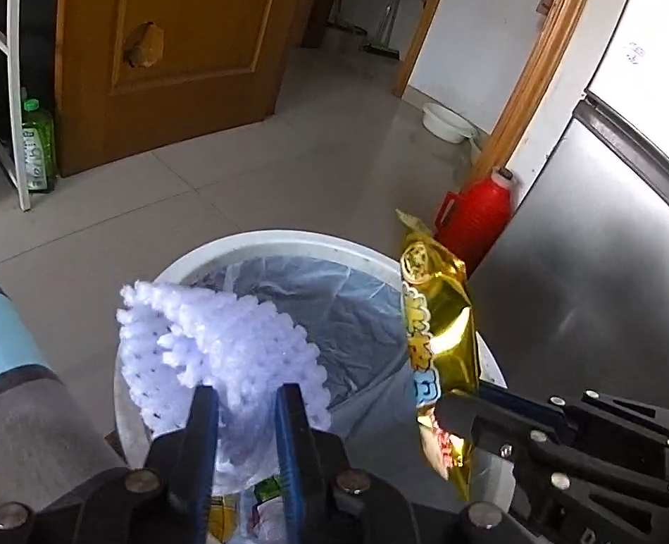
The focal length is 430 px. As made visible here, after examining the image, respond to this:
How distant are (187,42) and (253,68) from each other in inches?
12.10

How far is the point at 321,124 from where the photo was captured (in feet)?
5.469

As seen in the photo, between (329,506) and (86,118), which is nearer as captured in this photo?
(329,506)

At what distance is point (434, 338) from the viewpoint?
0.573 feet

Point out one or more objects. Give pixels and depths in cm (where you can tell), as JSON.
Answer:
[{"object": "red jug", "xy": [483, 204], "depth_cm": 96.9}, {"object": "white foam fruit net", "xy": [208, 352]}, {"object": "metal fridge", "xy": [602, 254], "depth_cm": 48.8}, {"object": "white trash bin", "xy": [251, 246], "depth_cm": 28.2}]

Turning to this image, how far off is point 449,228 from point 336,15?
2.320 m

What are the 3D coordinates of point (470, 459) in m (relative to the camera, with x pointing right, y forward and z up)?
(0.067, 0.181, -0.084)

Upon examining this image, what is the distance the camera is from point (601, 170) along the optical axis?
0.458 metres

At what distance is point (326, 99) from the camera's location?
1919mm

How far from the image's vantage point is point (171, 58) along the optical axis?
3.204 feet

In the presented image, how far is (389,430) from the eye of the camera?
0.326m

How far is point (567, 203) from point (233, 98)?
109.4cm

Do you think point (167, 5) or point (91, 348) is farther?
point (167, 5)

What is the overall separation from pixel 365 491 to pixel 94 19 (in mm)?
1019

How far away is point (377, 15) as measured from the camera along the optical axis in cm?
303.1

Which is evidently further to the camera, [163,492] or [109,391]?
[109,391]

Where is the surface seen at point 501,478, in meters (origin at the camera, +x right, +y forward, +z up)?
(0.105, 0.224, -0.119)

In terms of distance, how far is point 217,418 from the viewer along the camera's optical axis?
0.100m
